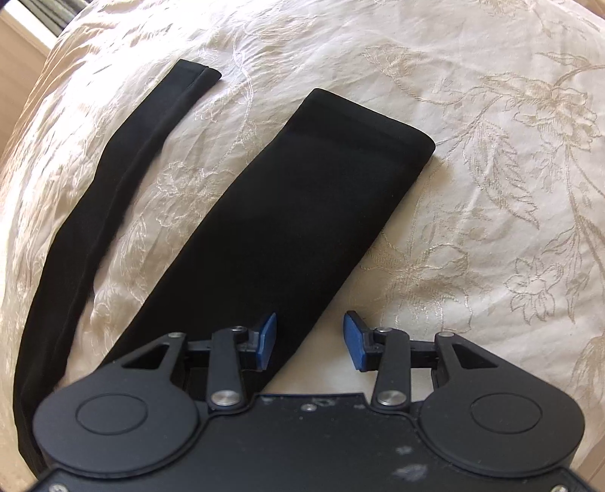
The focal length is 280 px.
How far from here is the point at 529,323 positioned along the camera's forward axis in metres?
0.11

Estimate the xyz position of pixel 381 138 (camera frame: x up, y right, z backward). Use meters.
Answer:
(0.067, 0.044, -0.161)

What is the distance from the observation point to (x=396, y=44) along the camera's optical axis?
7.44 inches

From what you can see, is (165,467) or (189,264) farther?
(189,264)

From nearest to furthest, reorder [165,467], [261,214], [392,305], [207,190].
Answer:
1. [165,467]
2. [392,305]
3. [261,214]
4. [207,190]

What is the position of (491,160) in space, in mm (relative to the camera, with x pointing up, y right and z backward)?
(55, 113, -144)

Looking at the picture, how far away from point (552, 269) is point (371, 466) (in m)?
0.15

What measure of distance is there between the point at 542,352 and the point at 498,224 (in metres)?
0.08

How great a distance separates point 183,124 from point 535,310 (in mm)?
305

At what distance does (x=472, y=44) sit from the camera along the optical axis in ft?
0.54

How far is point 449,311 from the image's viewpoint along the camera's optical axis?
5.16 inches

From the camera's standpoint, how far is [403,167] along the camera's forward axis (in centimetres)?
15.3

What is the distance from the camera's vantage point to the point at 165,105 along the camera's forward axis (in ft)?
0.79

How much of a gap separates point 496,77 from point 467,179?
0.10 m

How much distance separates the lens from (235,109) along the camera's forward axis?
214mm

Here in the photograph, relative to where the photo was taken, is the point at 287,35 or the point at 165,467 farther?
the point at 287,35

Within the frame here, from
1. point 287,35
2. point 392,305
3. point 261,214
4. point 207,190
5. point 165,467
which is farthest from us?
point 287,35

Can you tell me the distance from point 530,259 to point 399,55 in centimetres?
18.5

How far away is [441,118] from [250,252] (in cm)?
15.6

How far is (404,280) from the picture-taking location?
0.14 meters

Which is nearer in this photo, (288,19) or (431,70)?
(431,70)

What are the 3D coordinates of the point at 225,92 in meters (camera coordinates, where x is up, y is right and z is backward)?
(0.144, -0.078, -0.224)

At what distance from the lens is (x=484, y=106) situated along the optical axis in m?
0.15
